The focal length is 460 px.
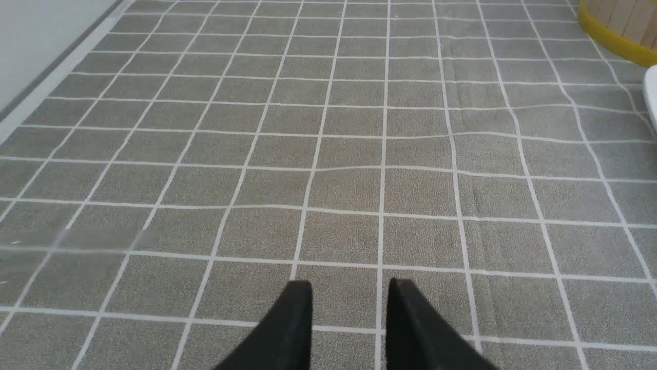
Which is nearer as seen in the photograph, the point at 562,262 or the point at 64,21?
the point at 562,262

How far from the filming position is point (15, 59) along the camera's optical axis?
40.7cm

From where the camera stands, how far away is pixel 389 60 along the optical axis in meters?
0.42

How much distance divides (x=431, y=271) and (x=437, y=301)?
19 mm

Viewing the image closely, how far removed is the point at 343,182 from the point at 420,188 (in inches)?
1.99

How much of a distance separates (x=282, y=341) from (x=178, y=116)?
317 mm

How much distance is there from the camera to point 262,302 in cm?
24.4

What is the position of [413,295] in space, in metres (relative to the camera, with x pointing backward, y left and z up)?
(-0.105, -0.019, -0.024)

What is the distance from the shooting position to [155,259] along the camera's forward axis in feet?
0.88

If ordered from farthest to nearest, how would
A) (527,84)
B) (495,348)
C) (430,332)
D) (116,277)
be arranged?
(527,84) > (116,277) > (495,348) > (430,332)

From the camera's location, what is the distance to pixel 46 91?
1.318ft

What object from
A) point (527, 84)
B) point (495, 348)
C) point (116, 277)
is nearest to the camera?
point (495, 348)

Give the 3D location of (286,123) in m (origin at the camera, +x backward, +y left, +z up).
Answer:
(-0.356, 0.035, 0.052)

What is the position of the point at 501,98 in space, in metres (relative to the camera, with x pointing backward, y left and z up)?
(-0.368, -0.135, 0.073)

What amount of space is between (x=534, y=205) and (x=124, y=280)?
243mm

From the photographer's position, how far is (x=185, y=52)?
44.1 cm

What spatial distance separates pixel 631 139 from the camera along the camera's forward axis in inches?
12.93

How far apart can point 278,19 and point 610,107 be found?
32.0 cm

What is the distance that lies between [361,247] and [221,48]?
0.28 meters

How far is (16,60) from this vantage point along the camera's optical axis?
1.335ft

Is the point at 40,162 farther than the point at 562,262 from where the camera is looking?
Yes

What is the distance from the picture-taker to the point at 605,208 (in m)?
0.28
